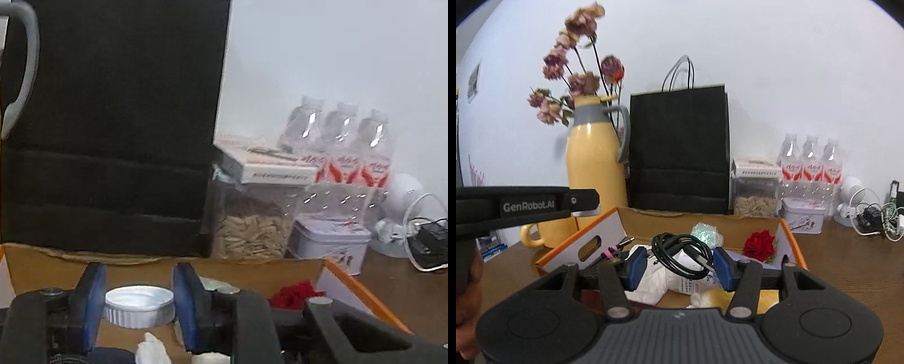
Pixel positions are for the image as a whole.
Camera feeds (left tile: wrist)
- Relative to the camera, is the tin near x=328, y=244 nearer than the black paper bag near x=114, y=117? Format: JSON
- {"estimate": false}
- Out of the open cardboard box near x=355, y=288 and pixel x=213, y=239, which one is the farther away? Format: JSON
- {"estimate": "pixel x=213, y=239"}
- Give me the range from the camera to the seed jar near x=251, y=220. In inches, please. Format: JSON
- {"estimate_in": 20.6}
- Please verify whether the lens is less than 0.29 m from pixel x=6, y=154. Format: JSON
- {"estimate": false}
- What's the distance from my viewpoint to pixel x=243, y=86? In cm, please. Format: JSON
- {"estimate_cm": 60.6}
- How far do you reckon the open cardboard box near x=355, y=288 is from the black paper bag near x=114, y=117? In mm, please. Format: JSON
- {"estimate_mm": 316}
